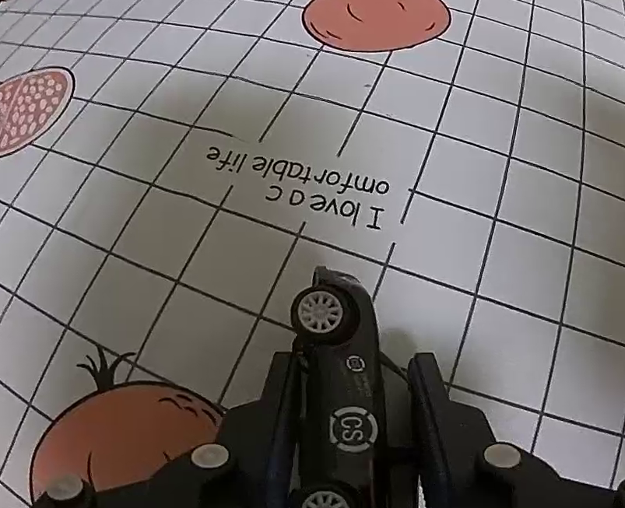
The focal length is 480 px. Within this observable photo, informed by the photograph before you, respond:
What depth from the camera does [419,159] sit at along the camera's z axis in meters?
0.16

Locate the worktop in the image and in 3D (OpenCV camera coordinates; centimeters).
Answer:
[118,217], at (-6.8, -1.3, 15.9)

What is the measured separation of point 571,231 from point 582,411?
0.06 m

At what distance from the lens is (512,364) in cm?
12.7

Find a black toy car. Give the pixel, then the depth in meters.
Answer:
(348,427), 0.092 meters

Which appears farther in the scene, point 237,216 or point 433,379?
point 237,216

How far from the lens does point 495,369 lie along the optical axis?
127 millimetres

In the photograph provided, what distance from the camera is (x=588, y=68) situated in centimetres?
18.4

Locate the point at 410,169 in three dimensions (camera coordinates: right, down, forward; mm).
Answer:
(34, -29, 161)

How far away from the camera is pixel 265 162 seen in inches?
6.51

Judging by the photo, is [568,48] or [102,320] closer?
[102,320]

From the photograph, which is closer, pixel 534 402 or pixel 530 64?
pixel 534 402

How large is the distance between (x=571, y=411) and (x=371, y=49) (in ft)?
0.53

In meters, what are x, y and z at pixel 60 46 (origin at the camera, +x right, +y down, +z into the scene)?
(-0.137, -0.109, 0.213)

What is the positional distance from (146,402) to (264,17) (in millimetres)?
175

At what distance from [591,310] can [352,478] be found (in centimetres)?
9.7

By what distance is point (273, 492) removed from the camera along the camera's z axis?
7.4 centimetres

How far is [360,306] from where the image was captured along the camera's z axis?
4.11 inches

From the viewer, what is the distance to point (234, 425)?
0.284 ft
